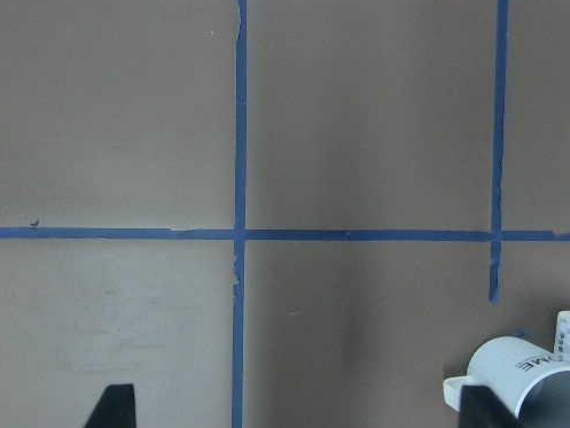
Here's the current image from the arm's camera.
Which direction along the image's vertical axis must the gripper shift to point at the cup seen at x=559, y=399?
Answer: down
Measured only along the gripper's pointing direction, how far away from the fingertips is the cup seen at x=559, y=399, in centimeters? Digits only.
Answer: 29.3
